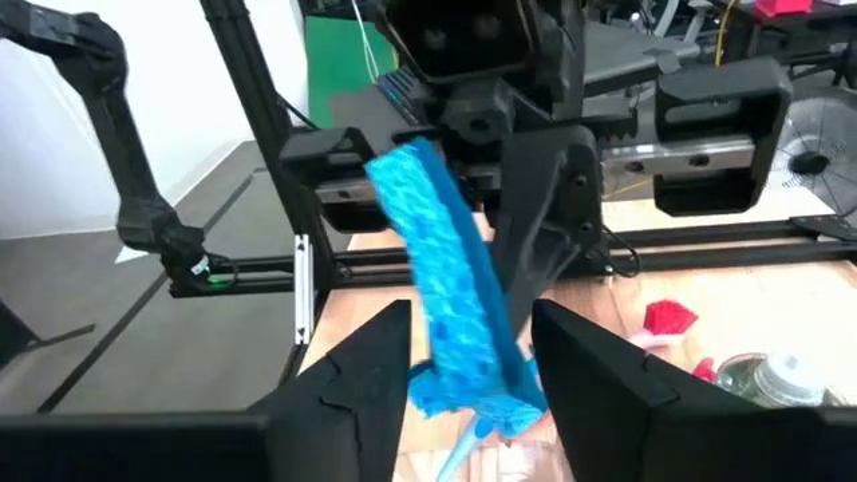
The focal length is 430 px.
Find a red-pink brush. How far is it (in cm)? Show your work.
Pixel: (671, 319)
Edge pixels: (646, 317), (682, 338)
Apparent span = sqrt((682 - 646)^2 + (338 - 317)^2) = 42 px
Physical span ≈ 5.0 cm
Distance = focal length * physical span / apparent span = 430 * 5.0 / 42 = 51.2 cm
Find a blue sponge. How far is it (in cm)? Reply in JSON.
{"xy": [477, 376], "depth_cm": 9.2}
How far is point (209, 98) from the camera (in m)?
3.179
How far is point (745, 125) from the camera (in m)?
0.140
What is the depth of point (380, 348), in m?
0.077
